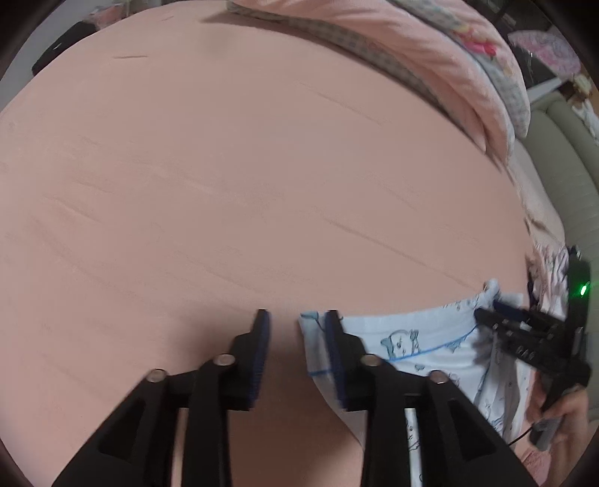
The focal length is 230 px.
Estimate how far the surface at (482,232) lies from the surface at (225,400) in the physical scene. Tell me briefly.
Answer: Estimated: 37.8 centimeters.
Estimate how far the surface at (183,168) lies from the surface at (227,405) in the physical scene. Tell me briefly.
Answer: Estimated: 17.0 centimeters.
Estimate how far the surface at (260,203) lies from the surface at (223,73) in the physical scene. Tell me briefly.
Answer: Estimated: 22.6 centimeters.
Is the surface at (183,168) nearer to the camera than the surface at (225,400), or the other way round? Tell me briefly.
Answer: The surface at (225,400) is in front.
Camera-wise, the surface at (482,232) or the surface at (260,203), which is closer? Tell me briefly.
Answer: I'd say the surface at (260,203).
